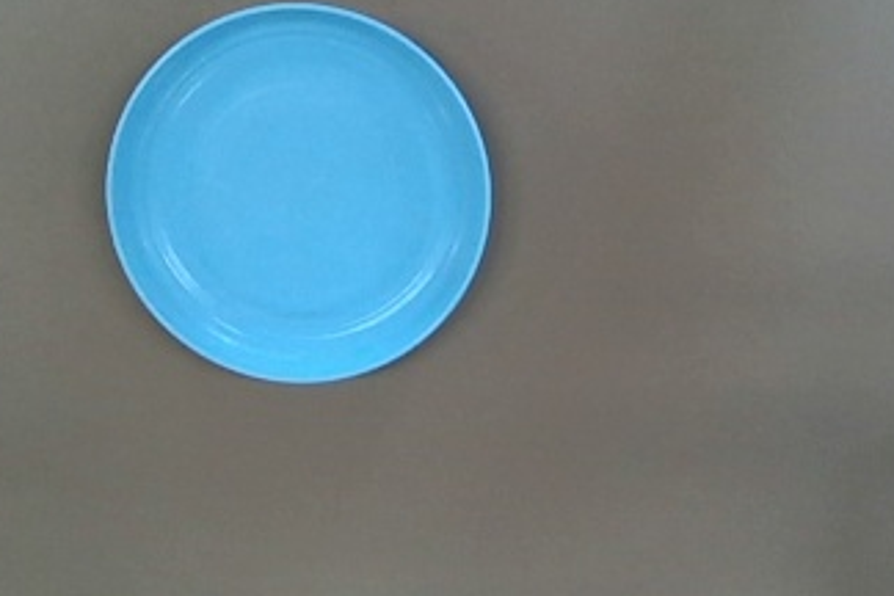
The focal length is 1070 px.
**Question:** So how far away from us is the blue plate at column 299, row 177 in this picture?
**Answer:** Somewhere near 56.5 cm.

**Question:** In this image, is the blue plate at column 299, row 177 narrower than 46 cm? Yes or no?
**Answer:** Yes

